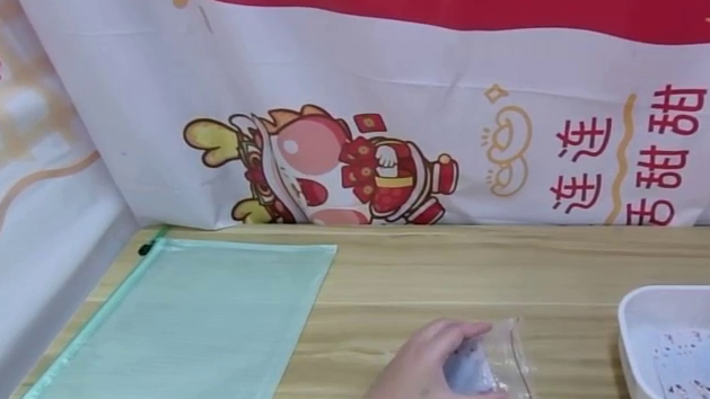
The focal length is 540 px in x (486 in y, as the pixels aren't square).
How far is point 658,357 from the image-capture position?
496 mm

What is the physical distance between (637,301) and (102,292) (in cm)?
60.4

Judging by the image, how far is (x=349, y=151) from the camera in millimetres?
719

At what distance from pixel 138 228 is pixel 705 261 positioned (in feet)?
2.459

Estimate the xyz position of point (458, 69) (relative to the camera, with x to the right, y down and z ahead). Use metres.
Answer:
(0.118, -0.161, 0.617)

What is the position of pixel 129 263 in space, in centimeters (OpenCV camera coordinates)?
(-27.0, 9.2, 73.7)

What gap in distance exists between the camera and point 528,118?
0.651 meters

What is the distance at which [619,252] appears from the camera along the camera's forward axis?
64.0 centimetres

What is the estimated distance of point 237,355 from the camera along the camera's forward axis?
23.27 inches

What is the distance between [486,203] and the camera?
728 millimetres

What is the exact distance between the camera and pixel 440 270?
66.1cm

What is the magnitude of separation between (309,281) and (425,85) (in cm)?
28.8

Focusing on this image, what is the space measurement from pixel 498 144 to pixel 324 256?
0.877 ft

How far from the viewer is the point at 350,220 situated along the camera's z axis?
77.1 cm

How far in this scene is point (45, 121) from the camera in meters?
0.697

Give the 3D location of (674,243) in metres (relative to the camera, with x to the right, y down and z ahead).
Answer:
(0.418, 0.062, 0.647)
